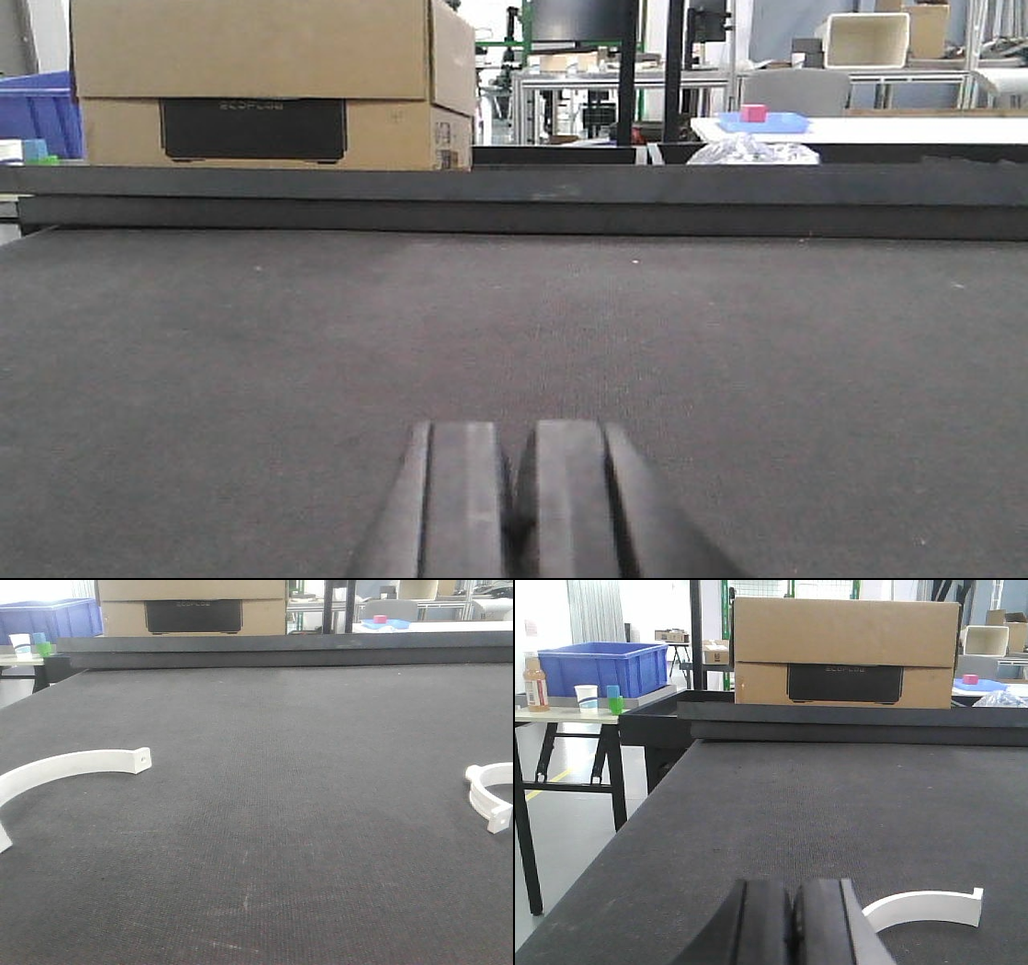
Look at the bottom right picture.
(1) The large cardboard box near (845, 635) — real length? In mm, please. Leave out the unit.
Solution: 449
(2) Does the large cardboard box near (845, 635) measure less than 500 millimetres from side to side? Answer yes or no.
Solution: Yes.
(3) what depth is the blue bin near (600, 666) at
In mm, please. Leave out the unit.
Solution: 1393
